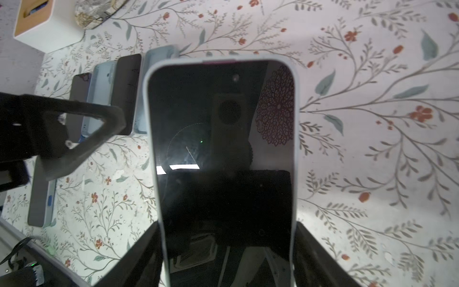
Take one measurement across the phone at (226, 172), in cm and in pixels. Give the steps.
Real size ≈ 7.0 cm
Opposite edges: (153, 174), (295, 171)
Size in pixels = √((295 − 153)² + (174 − 171)²) = 142 px
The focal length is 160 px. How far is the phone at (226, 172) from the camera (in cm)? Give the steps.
Distance = focal length × real size ÷ size in pixels = 160 × 7.0 ÷ 142 = 7.9 cm
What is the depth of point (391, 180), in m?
0.159
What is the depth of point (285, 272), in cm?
8.3
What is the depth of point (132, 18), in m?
0.340
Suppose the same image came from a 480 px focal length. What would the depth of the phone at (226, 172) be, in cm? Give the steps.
Distance = focal length × real size ÷ size in pixels = 480 × 7.0 ÷ 142 = 23.7 cm
